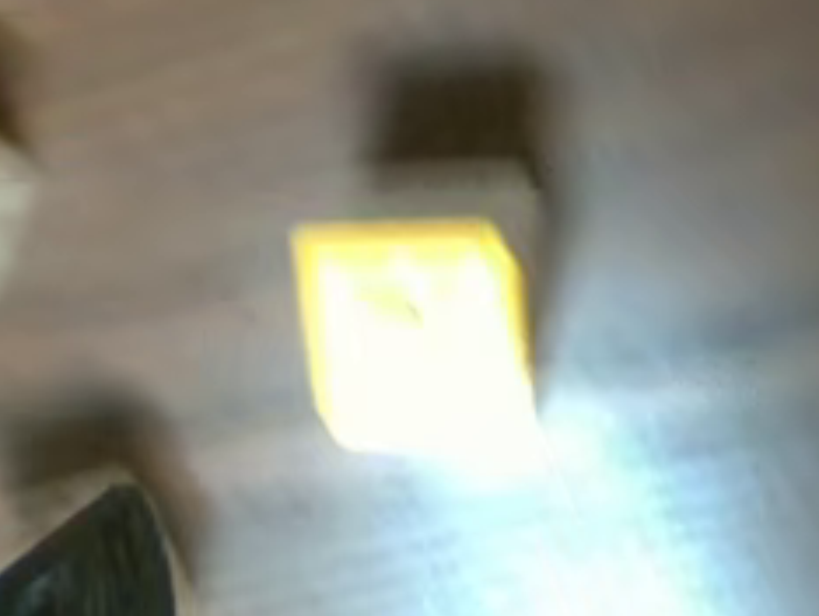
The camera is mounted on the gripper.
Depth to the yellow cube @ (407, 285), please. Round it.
6in
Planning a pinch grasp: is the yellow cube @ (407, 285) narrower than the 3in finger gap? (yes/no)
Yes
